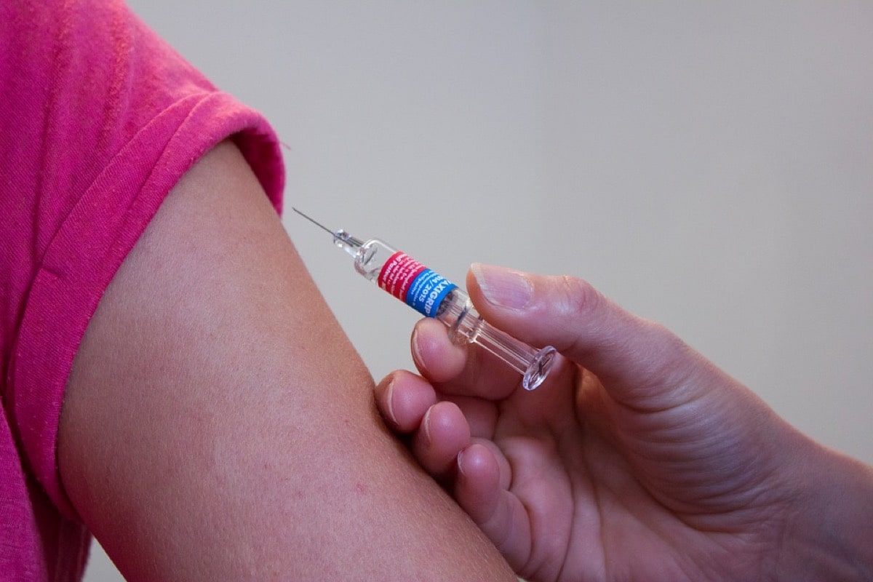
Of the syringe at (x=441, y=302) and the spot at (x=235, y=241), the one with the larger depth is the syringe at (x=441, y=302).
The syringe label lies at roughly 21.5 cm from the camera.
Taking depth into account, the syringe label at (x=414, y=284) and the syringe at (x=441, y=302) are 0.9 cm apart.
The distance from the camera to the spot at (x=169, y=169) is 18.0 cm.
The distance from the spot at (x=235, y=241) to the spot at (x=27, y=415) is 5.7 cm.
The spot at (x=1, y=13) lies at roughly 18.2 cm from the camera.
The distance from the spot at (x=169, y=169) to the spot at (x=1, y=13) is 5.1 cm.
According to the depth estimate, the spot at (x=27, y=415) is 17.4 cm from the camera.
